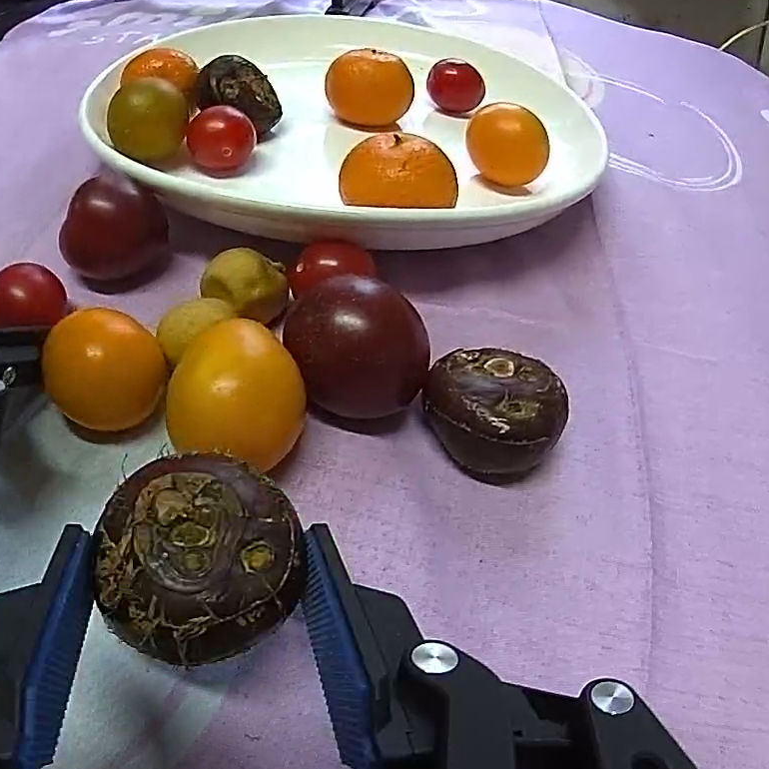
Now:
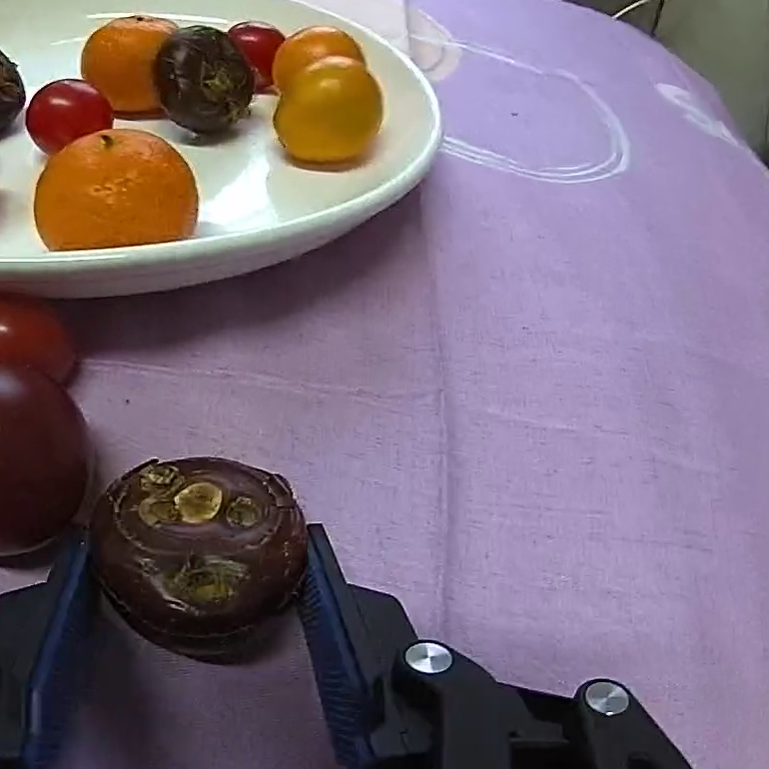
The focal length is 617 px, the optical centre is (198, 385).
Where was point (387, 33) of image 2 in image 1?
[546, 68]
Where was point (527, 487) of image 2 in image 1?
[689, 394]
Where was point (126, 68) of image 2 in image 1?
[368, 89]
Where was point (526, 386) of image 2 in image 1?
[681, 330]
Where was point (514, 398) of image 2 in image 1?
[674, 337]
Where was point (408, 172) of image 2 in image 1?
[593, 173]
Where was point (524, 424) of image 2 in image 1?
[682, 354]
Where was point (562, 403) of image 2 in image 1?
[706, 343]
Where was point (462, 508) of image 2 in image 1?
[649, 403]
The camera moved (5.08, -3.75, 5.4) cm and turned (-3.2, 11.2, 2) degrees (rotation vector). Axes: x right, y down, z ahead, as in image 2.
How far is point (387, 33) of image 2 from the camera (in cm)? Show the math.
Match in image 1: (546, 68)
Lens distortion: too large to triangulate
Estimated depth ≈ 29.7 cm
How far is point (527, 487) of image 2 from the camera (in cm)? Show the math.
Match in image 1: (689, 394)
Lens distortion: too large to triangulate
Estimated depth ≈ 13.6 cm
